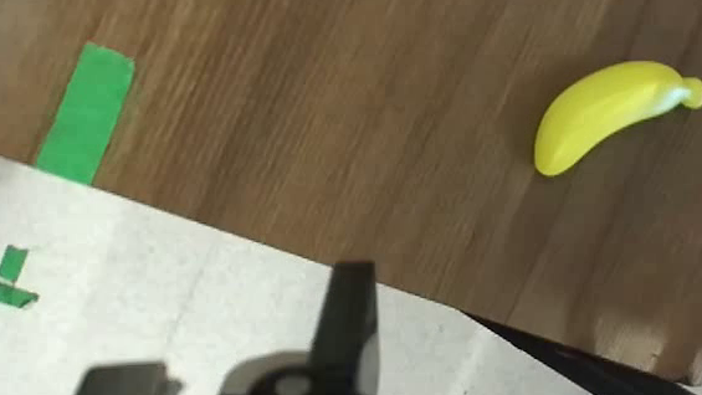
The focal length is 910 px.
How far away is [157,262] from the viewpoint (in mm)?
1214

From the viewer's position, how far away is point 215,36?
16.30 inches

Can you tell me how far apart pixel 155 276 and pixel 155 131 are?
823 millimetres

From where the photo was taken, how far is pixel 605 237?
0.511 metres

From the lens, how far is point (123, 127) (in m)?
0.417

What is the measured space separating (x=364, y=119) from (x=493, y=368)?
102.9cm

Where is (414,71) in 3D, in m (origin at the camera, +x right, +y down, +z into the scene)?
(0.031, -0.062, 0.445)

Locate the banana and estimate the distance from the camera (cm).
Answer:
[609, 113], 46.0 cm

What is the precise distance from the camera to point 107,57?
40.7 cm

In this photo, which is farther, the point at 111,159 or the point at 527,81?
the point at 527,81

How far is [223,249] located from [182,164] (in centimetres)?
80.9

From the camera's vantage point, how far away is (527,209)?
48.9 cm

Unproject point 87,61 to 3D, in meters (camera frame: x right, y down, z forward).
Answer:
(-0.111, -0.058, 0.406)

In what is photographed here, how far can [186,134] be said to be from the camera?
424mm

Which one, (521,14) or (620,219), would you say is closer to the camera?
(521,14)

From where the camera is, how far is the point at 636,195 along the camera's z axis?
19.99 inches

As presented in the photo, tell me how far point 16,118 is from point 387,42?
16.5 cm

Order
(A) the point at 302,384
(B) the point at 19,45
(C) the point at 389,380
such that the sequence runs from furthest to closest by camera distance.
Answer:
(C) the point at 389,380
(B) the point at 19,45
(A) the point at 302,384
